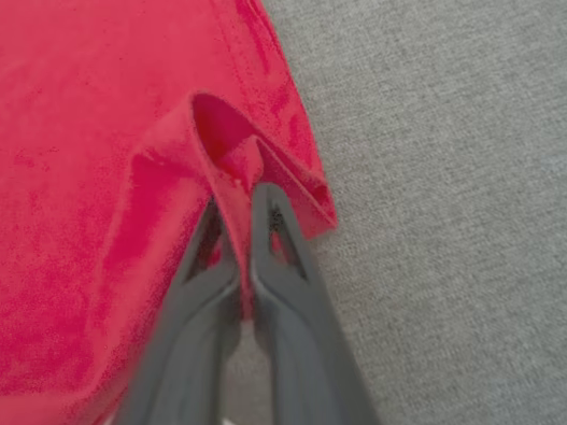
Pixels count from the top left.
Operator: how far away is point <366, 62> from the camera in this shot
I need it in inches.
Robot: Around 6.9 inches
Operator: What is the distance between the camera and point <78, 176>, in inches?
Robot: Around 7.0 inches
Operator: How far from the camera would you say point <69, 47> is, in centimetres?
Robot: Around 19.9 centimetres
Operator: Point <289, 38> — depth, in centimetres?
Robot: Around 18.2 centimetres
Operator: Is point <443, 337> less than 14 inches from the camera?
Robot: Yes
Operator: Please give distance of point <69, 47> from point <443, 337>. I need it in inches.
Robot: Around 6.6 inches
